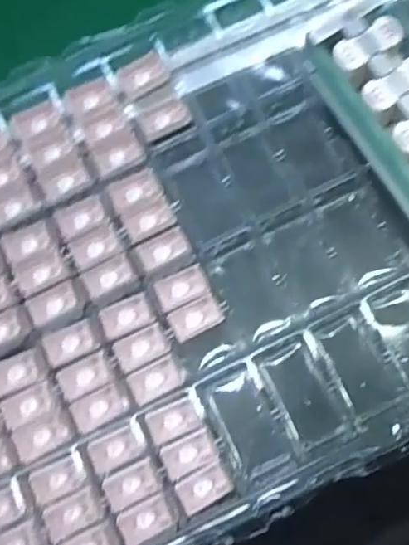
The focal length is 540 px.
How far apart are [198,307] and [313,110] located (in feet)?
0.550

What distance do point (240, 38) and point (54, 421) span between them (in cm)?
31.6

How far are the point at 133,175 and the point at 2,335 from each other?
0.476 feet

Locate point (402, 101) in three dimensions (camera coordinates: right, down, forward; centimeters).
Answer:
(12.6, -10.8, 32.7)

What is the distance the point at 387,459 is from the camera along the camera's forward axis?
350 mm

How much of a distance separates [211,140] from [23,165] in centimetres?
13.9

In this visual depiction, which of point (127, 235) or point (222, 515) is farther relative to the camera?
point (127, 235)

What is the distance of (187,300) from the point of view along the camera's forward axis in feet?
1.286

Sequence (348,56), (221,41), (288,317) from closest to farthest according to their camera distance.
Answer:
(348,56) → (288,317) → (221,41)

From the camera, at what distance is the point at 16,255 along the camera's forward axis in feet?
1.353

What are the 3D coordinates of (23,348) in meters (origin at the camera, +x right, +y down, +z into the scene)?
(-0.122, 0.052, 0.399)

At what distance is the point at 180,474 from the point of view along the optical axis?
0.368 meters

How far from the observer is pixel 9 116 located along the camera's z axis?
0.419 metres

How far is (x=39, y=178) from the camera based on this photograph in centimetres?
41.7

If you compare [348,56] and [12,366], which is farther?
[12,366]

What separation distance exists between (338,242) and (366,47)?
0.430ft

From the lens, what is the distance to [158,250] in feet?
1.308

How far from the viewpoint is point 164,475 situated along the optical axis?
36.7cm

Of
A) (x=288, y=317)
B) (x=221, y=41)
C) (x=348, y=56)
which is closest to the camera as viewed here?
(x=348, y=56)

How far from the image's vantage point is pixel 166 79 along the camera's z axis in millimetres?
424

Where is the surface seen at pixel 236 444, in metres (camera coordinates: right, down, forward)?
(0.024, 0.115, 0.370)

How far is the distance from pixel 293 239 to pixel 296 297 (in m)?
0.042
